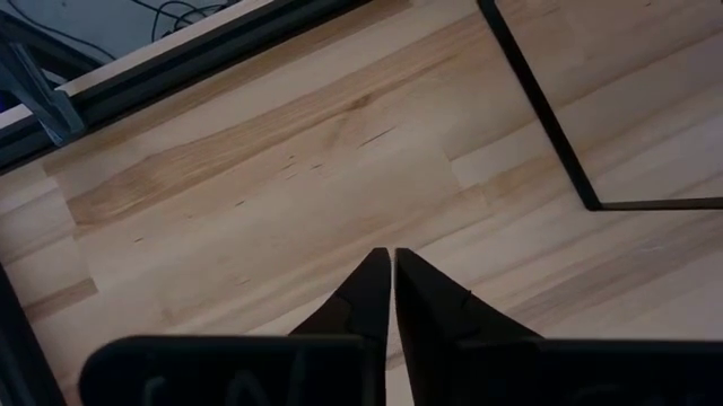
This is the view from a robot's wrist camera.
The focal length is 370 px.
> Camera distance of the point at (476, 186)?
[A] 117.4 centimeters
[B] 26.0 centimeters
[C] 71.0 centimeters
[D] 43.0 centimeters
[B]
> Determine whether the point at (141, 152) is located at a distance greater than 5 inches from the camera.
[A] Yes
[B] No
[A]
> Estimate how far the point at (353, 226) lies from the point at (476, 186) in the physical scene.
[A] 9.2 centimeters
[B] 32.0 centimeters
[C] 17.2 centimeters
[A]
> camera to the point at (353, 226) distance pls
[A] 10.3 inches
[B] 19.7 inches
[A]
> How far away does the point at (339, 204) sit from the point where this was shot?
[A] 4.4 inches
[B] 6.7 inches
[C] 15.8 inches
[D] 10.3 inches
[D]
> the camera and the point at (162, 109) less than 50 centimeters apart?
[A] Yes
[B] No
[A]
